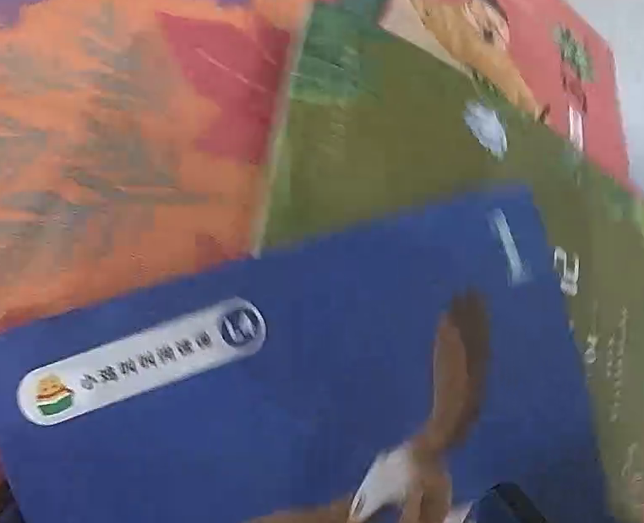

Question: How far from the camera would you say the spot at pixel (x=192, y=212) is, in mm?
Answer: It's 128 millimeters away.

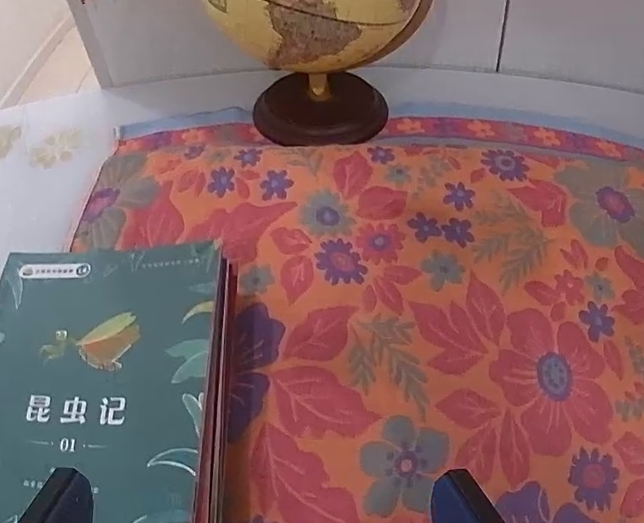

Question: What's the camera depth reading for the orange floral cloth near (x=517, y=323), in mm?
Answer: The orange floral cloth near (x=517, y=323) sits about 363 millimeters away.

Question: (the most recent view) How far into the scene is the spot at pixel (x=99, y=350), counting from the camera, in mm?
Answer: It's about 292 millimeters away.

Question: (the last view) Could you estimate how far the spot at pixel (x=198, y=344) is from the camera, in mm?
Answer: About 289 millimeters.

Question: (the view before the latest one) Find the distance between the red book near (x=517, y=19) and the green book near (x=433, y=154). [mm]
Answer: Straight line: 153 millimeters.

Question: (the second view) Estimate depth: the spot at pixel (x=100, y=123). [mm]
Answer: That's 552 millimeters.

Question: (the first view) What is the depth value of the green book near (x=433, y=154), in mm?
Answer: The camera is 158 millimeters from the green book near (x=433, y=154).

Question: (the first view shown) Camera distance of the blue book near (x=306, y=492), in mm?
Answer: Depth: 107 millimeters.

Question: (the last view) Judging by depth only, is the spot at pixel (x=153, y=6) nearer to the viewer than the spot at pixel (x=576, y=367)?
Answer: nope

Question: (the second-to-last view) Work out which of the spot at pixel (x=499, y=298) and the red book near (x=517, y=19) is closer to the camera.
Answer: Going with the spot at pixel (x=499, y=298).

